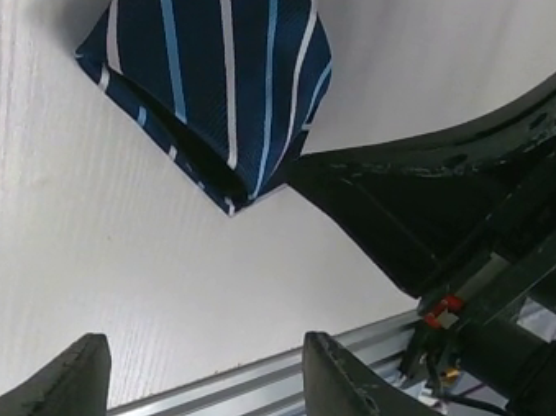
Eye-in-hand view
### Work out how far point (177, 218) is from the camera's viewpoint. [centimetres]
28.7 centimeters.

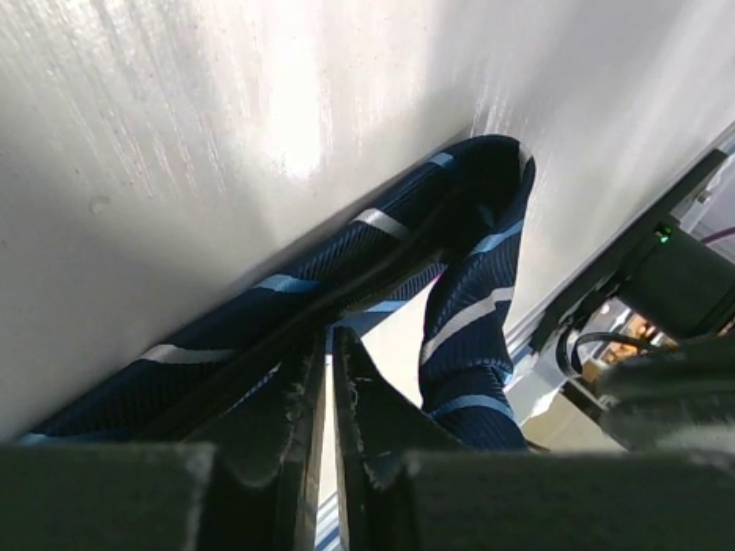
### Work out how far point (287, 233) is from the camera's viewpoint. [centimetres]
11.2 centimeters.

